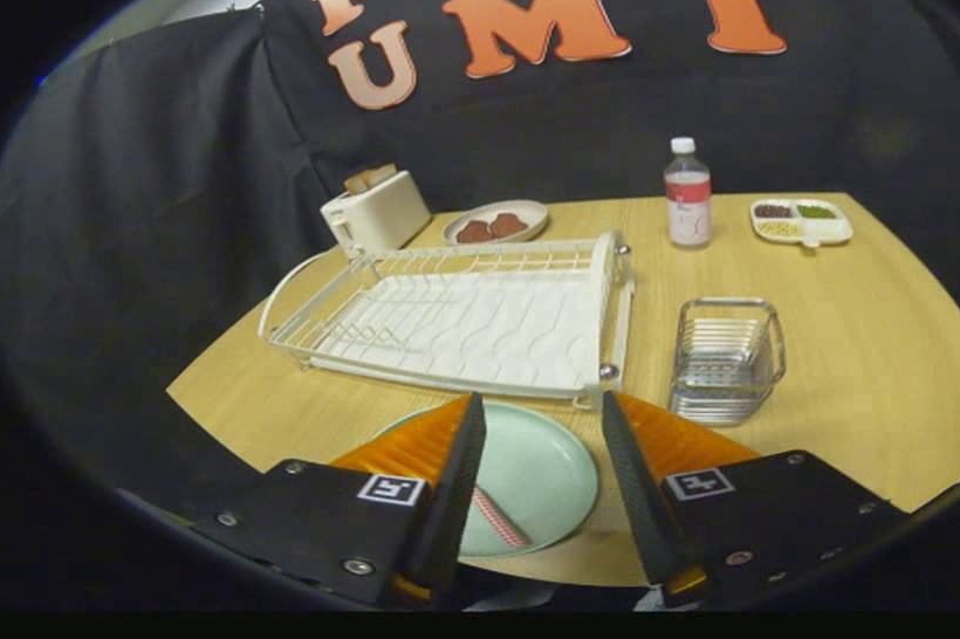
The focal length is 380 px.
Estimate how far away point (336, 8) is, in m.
0.570
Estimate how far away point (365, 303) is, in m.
0.552
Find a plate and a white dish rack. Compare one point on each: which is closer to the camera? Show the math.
Plate: at (529, 211), depth ≈ 70.1 cm
White dish rack: at (472, 316), depth ≈ 46.5 cm
Compare the depths: 46.5 < 70.1
Answer: white dish rack
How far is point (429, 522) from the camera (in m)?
0.066
